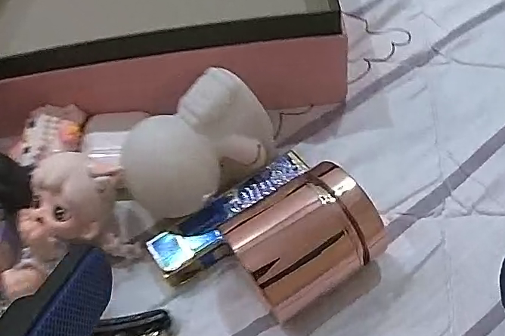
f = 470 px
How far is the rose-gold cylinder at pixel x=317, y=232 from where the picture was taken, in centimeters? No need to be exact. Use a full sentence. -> The depth of the rose-gold cylinder at pixel x=317, y=232 is 16 centimeters.
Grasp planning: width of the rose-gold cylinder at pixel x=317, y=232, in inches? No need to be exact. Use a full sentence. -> To grasp the rose-gold cylinder at pixel x=317, y=232, the gripper must open about 2 inches.
